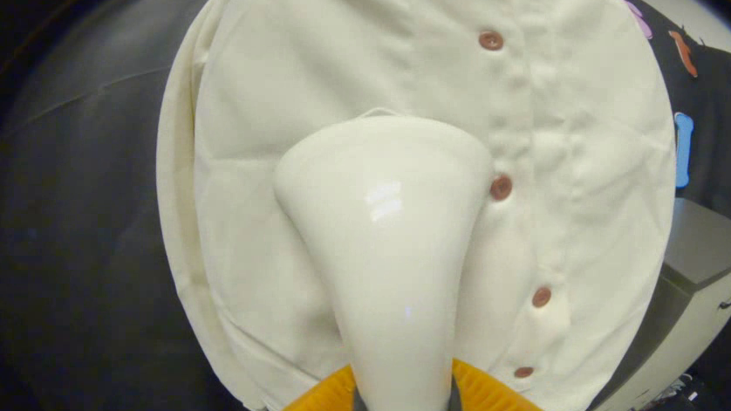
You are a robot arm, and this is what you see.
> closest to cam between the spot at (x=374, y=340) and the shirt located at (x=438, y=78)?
The spot at (x=374, y=340).
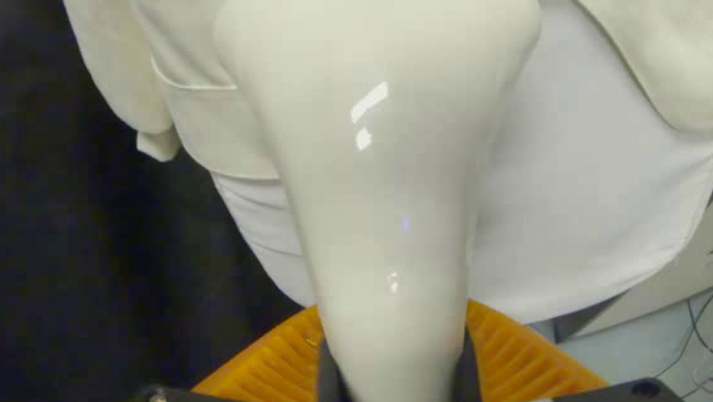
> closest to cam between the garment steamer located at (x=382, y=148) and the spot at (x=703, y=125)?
The garment steamer located at (x=382, y=148).
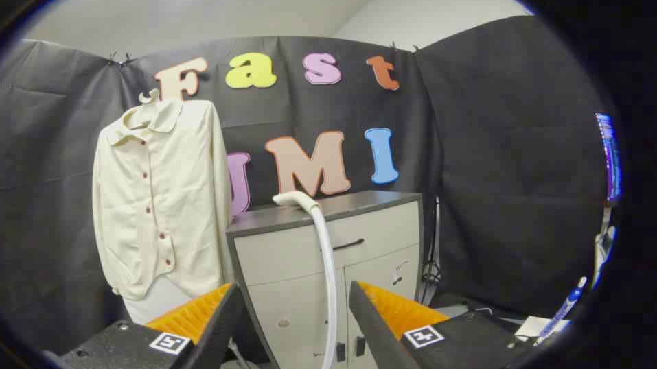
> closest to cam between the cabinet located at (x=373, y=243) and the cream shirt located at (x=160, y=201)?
The cream shirt.
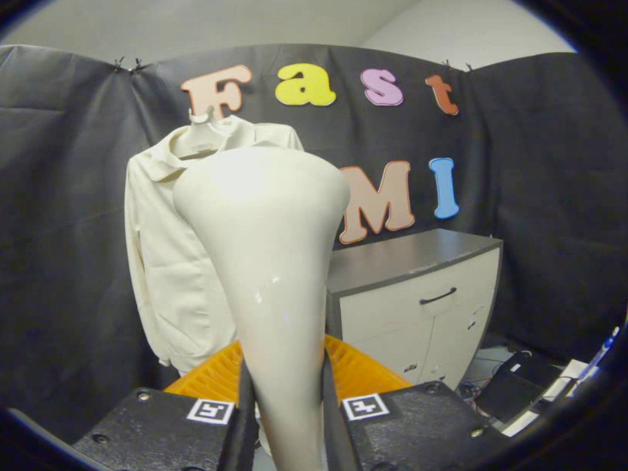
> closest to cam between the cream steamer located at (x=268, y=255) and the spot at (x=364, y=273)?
The cream steamer located at (x=268, y=255).
